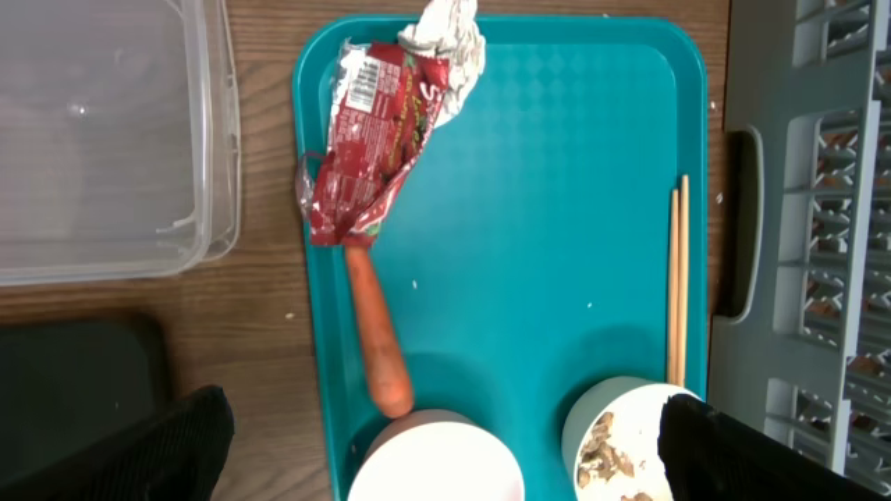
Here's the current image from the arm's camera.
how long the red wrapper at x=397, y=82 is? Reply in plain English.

I make the red wrapper at x=397, y=82 about 12.7 cm.

